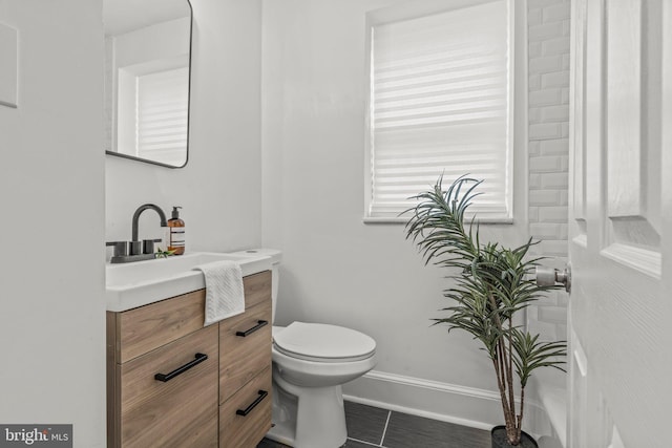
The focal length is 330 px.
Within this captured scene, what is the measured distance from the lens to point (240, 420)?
1.29m

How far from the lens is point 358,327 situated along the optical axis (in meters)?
1.97

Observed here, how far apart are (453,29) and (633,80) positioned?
188cm

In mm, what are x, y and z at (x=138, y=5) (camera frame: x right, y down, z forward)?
(-847, -935, 1428)

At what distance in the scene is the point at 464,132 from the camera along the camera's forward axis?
6.06 feet

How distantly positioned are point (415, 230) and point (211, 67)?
1423mm

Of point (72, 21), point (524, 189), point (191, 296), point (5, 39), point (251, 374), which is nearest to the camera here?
point (5, 39)

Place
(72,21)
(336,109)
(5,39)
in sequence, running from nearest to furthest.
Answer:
(5,39), (72,21), (336,109)

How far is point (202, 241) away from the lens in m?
1.74

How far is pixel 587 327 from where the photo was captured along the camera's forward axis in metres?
0.49

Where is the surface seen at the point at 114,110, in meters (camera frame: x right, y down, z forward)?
(-0.89, -0.46, 1.34)

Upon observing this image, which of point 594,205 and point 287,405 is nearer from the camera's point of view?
point 594,205

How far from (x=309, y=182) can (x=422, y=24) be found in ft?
3.67

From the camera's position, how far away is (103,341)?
1.99 ft

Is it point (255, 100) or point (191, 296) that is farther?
point (255, 100)

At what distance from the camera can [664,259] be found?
0.23 m

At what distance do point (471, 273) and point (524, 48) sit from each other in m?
1.19

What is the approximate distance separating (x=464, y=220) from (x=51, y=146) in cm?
171

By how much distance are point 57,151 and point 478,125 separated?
6.00 feet

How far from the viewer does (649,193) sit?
26 centimetres

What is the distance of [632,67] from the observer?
0.98 ft

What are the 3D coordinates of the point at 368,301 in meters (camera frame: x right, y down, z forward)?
(0.19, 0.45, 1.95)
